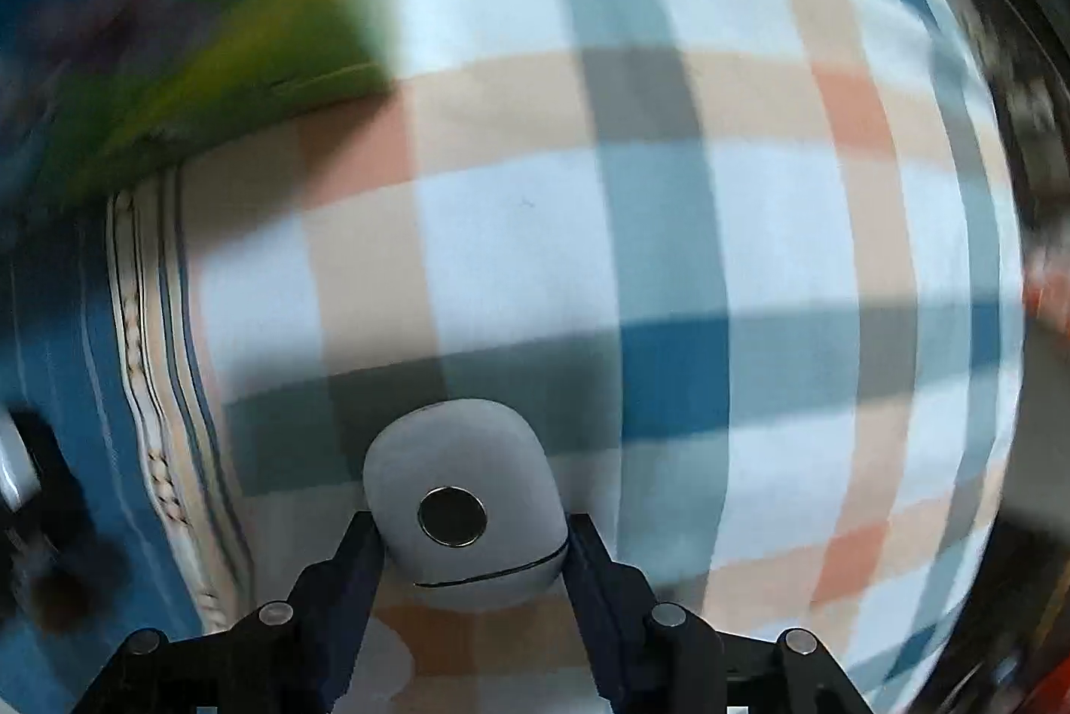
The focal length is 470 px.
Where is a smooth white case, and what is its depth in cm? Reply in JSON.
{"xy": [466, 504], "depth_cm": 10.5}
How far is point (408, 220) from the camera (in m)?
0.108
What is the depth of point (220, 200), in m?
0.112
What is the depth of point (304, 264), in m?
0.114
